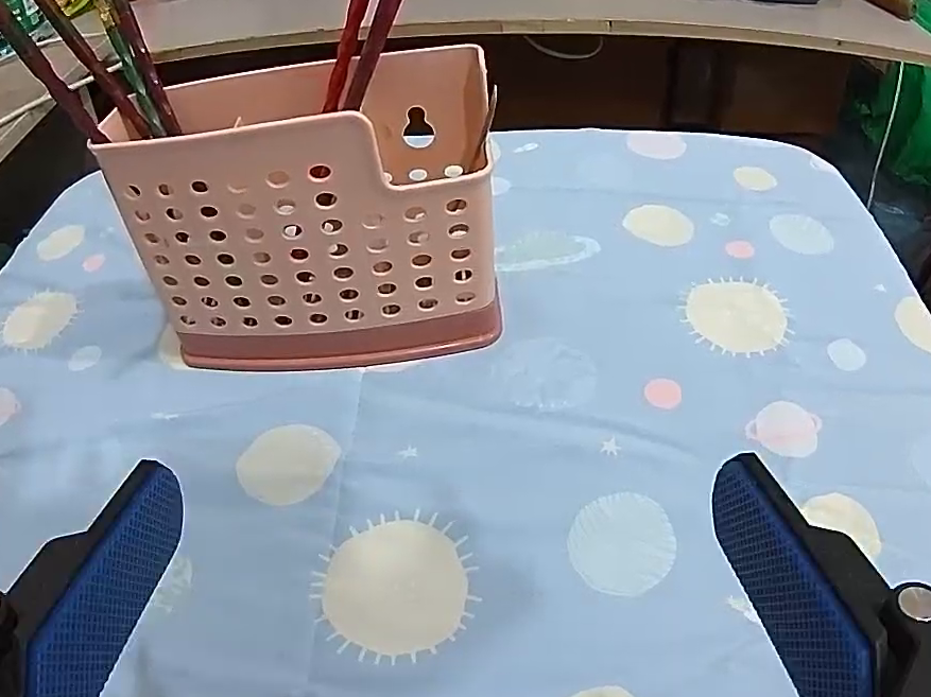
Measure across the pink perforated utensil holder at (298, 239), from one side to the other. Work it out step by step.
Actual size ~ 16.0 cm
Edge pixels: (283, 67), (325, 368)
Size in the image = sqrt((325 - 283)**2 + (368 - 67)**2) = 304 px
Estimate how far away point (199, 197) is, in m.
0.28
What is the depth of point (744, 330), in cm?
34.6
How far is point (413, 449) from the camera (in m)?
0.31
